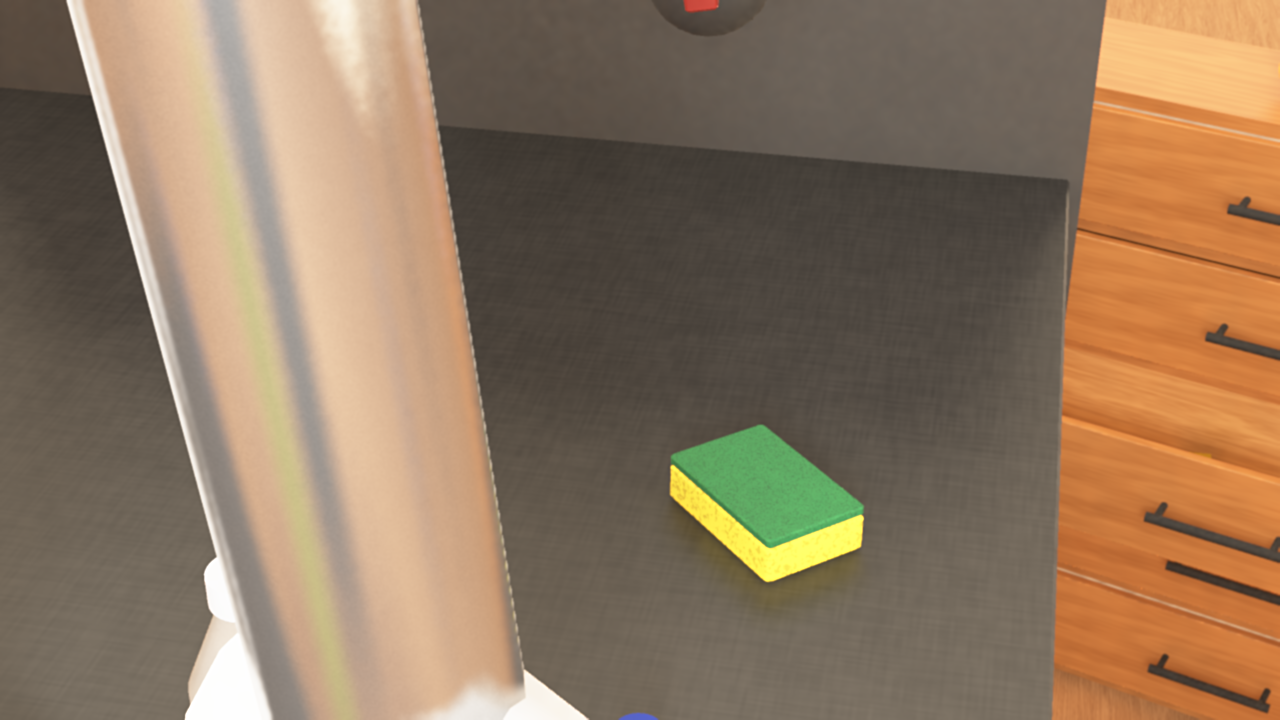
What's the depth to the sponge @ (766,502)? Tell me briefly.
Depth: 103.7 cm.
Which has more distance from the camera: point (1072,97) or point (461,589)? Tell me briefly.
Point (1072,97), I'd say.
Measure the straight-line distance from the sponge @ (766,502) to point (920,66). Tell me briefly.
I get 51.7 cm.
For my depth test, please say which of point (811,564) and point (920,66) is the farther object. Tell me briefly.
Looks like point (920,66).
How far does point (506,132) sit from point (461,589)? Tell me briefly.
104.4 cm or so.
Tell me how far it is between point (192,565) and point (811,564). Tell me briefly.
Looks like 33.2 cm.
